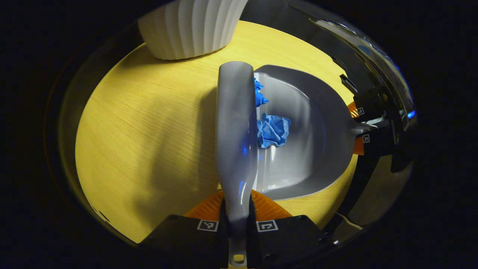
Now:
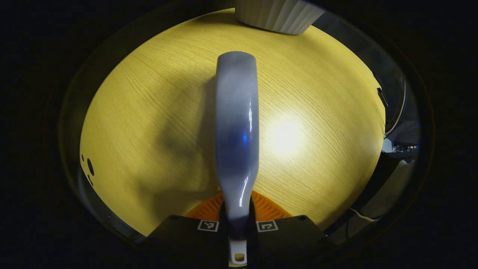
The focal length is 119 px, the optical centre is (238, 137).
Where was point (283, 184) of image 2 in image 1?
hidden
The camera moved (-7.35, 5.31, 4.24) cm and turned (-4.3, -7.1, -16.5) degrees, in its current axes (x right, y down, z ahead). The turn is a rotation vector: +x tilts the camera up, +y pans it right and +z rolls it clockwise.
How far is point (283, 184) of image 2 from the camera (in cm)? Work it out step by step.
Same point in image 1: hidden, so can't triangulate
Estimated depth ≈ 15.7 cm
